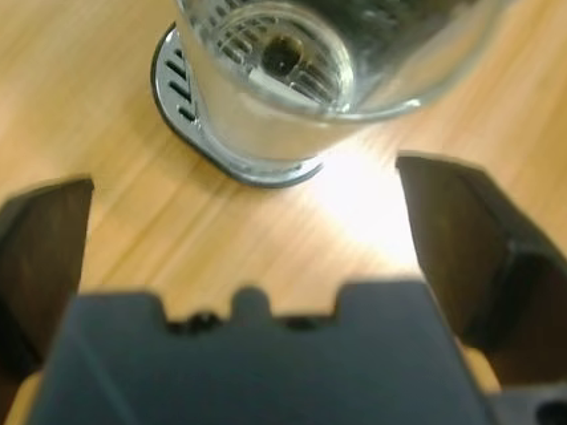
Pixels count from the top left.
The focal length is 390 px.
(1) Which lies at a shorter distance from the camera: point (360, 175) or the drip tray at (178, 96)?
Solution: the drip tray at (178, 96)
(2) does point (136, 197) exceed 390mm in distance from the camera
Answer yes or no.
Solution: no
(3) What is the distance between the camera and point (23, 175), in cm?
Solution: 16.0cm
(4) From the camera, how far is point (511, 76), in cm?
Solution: 21.8cm
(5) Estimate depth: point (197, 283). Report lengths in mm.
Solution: 175mm
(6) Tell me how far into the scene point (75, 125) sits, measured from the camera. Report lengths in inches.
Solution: 6.5in
